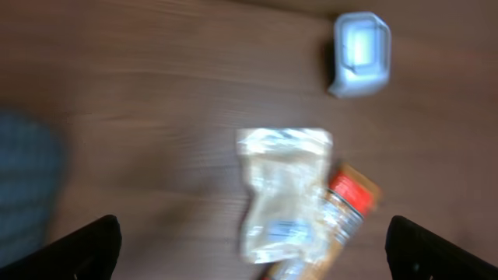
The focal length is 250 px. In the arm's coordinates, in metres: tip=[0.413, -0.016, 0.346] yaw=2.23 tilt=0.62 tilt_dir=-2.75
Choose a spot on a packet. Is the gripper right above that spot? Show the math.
Packet: at (284, 154)
Spot straight below the gripper: (210, 187)
Offset right in the image ~ 0.119 m
Offset up in the image ~ 0.057 m
Image right, in the arm's axes = (cos(yaw), sin(yaw)) = (cos(2.23), sin(2.23)) = (-0.612, 0.790)
Image up, in the arm's axes = (-sin(yaw), cos(yaw)) = (-0.790, -0.612)
Move = offset right * image right + offset up * image up = 0.119 * (-0.612, 0.790) + 0.057 * (-0.790, -0.612) = (-0.118, 0.059) m
Target = tip + move = (0.413, -0.016) + (-0.118, 0.059) = (0.295, 0.043) m
Distance to move = sqrt((-0.118)**2 + 0.059**2) = 0.132 m
Lined up (within 0.02 m)? 0.132 >= 0.02, so no
